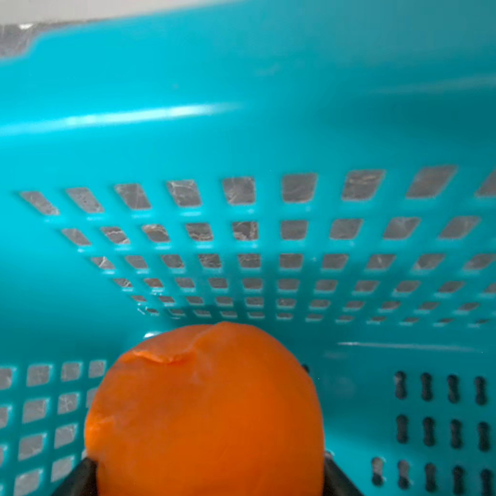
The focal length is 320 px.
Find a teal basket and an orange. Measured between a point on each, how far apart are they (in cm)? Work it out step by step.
Teal basket: at (399, 183), depth ~ 5.4 cm
Orange: at (204, 430), depth ~ 7.4 cm
Gap in the image plane ~ 5.7 cm
Depth gap = 7.4 - 5.4 = 2.0 cm
Total distance = sqrt(gap in the image plane**2 + depth gap**2) = sqrt(5.7**2 + 2.0**2) = 6.0 cm
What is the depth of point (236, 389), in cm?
7.6
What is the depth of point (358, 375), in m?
0.130
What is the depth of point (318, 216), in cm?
6.4
